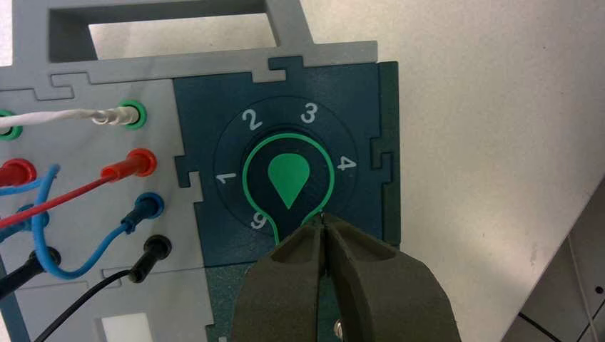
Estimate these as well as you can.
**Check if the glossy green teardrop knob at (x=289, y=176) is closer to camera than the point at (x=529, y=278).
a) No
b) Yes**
b

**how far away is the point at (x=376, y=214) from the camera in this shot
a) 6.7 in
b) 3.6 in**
a

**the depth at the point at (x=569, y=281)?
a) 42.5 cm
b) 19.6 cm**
a

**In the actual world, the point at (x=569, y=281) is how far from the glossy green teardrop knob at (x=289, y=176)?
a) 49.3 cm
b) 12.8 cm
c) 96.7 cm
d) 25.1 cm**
a

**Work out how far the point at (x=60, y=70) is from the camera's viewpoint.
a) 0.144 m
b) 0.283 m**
a

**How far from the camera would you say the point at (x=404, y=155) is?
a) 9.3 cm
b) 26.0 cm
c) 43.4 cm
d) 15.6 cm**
b

